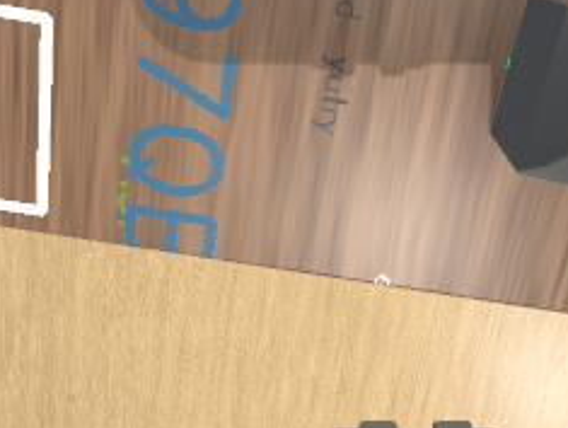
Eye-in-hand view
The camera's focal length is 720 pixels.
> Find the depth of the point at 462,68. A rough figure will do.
roughly 9 in
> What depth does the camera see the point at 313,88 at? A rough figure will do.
roughly 9 in
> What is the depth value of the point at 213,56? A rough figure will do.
roughly 9 in
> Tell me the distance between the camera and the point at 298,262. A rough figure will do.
roughly 10 in
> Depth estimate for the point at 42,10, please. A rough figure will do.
roughly 10 in
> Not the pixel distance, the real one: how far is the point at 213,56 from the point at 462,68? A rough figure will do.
roughly 3 in
